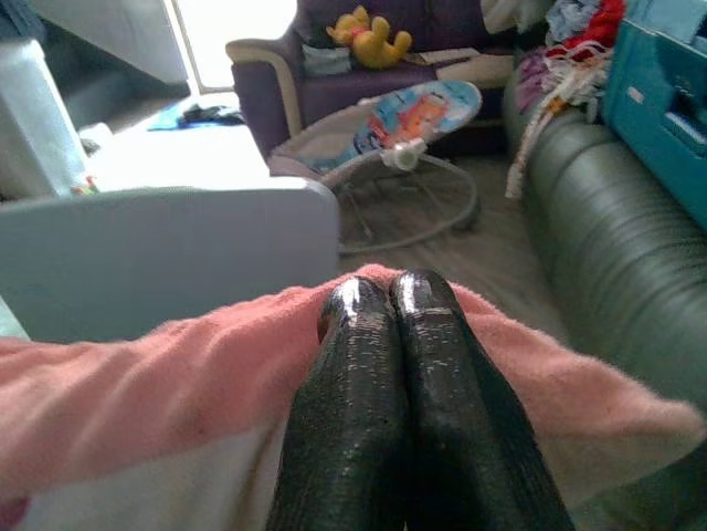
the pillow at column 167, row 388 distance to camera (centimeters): 11
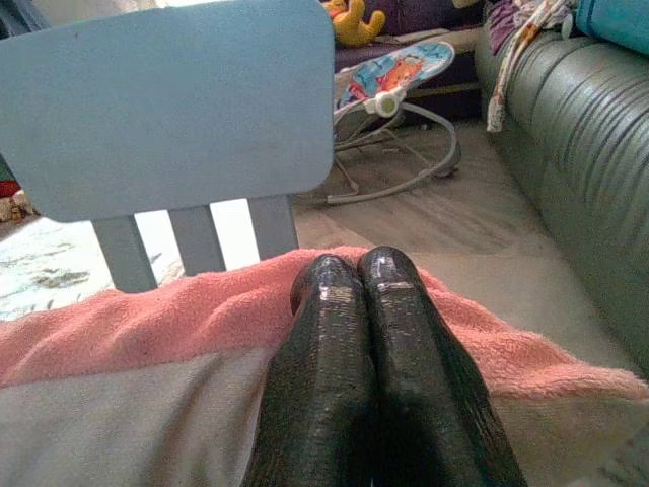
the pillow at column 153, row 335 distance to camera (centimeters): 11
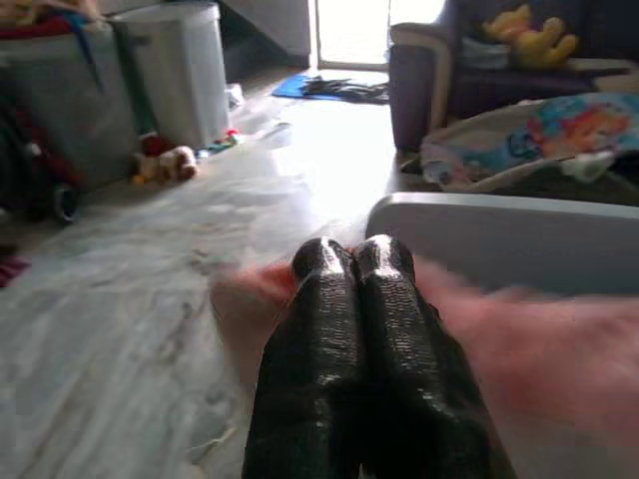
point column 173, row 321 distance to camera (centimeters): 113
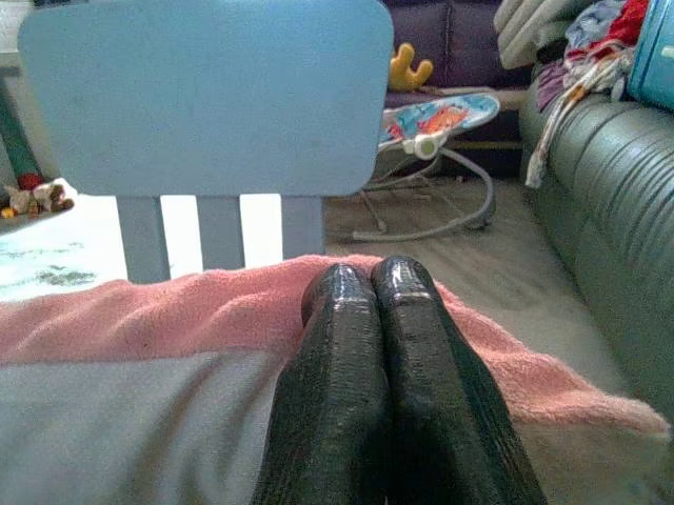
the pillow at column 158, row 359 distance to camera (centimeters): 11
